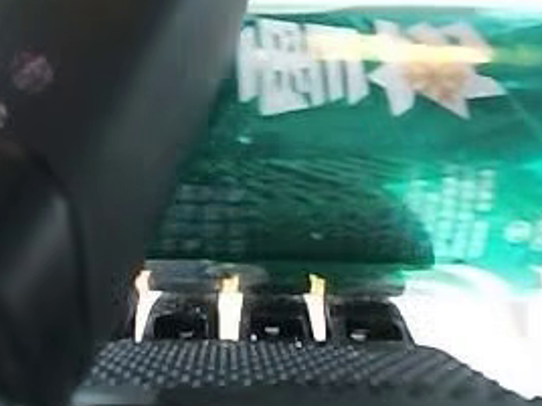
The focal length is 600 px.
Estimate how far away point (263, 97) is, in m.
0.10
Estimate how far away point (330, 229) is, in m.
0.11
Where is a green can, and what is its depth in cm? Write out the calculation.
Location: (512, 150)
Edges: (500, 287), (508, 11)
Size in pixels = √((508 - 500)² + (287 - 11)²) = 276 px
Real size ≈ 5.1 cm
Distance from the camera = focal length × real size / size in pixels = 600 × 5.1 / 276 = 11.1 cm
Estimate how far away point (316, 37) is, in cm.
10.7
